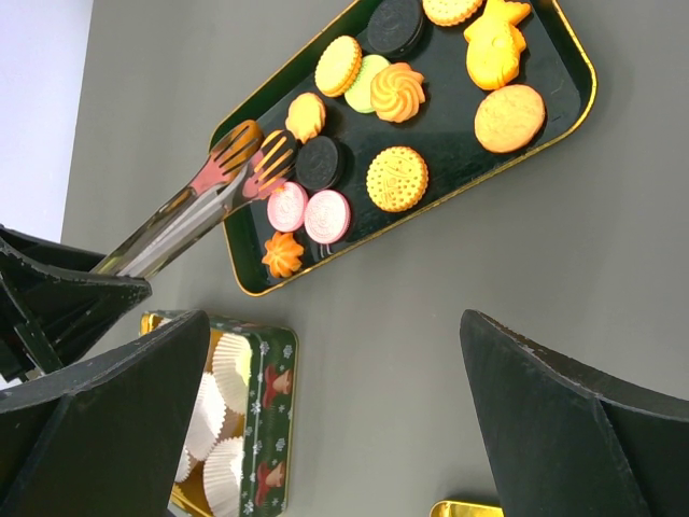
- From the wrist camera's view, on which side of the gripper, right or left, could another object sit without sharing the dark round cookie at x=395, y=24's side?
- Left.
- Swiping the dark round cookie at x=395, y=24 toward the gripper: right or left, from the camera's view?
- Left.
